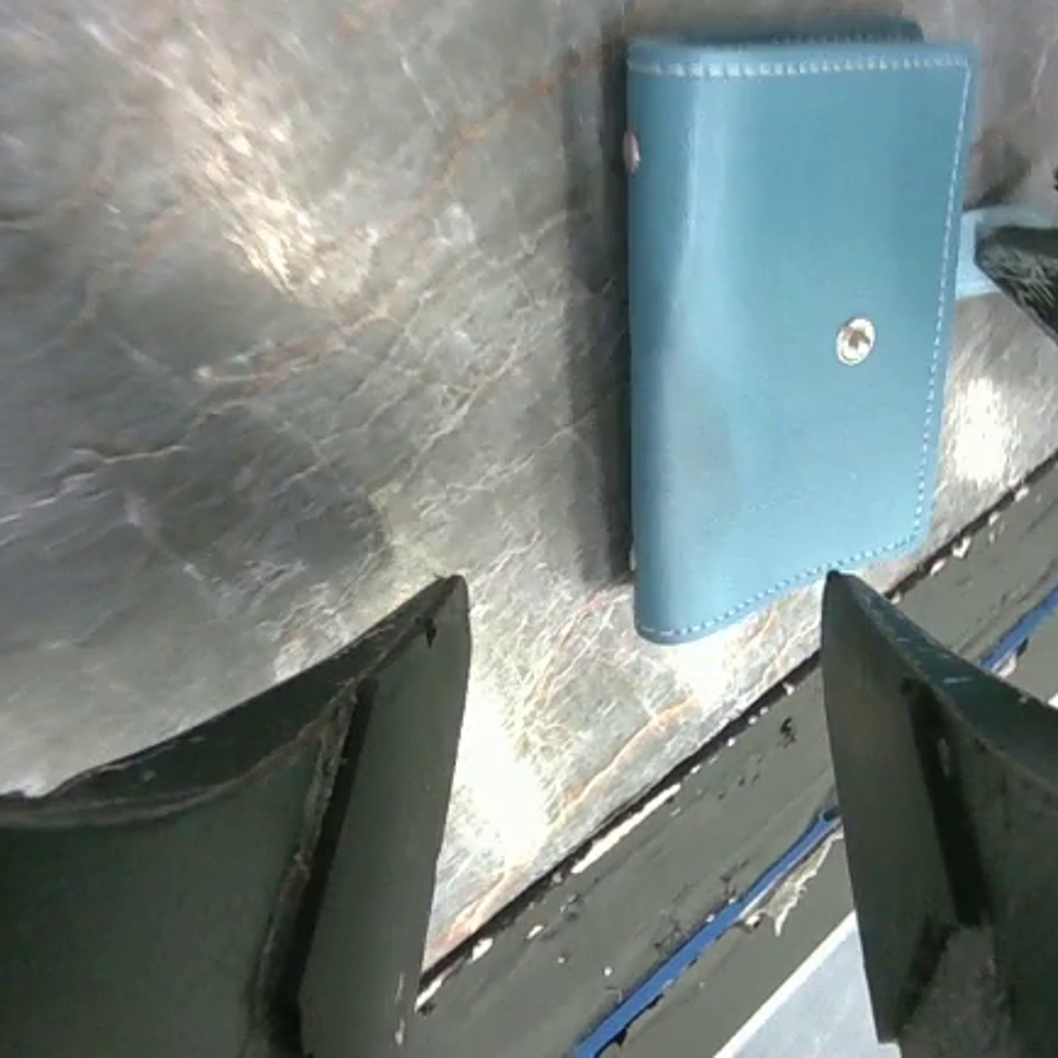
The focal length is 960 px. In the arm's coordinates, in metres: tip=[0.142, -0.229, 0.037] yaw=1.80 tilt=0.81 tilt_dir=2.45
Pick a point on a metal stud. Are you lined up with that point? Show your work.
Metal stud: pixel (854, 340)
Going straight down, the gripper lands at: (529, 530)
Gap right in the image ≈ 0.059 m
Gap up in the image ≈ 0.030 m
Image right, in the arm's axes = (cos(yaw), sin(yaw)) = (cos(1.80), sin(1.80)) = (-0.227, 0.974)
Image up, in the arm's axes = (-sin(yaw), cos(yaw)) = (-0.974, -0.227)
Move = gap right × image right + gap up × image up = 0.059 × (-0.227, 0.974) + 0.030 × (-0.974, -0.227) = (-0.043, 0.051) m
New position = tip + move = (0.142, -0.229) + (-0.043, 0.051) = (0.099, -0.178) m
Length of the move = √((-0.043)² + 0.051²) = 0.067 m
Lined up (within 0.02 m)? 0.067 ≥ 0.02, so no
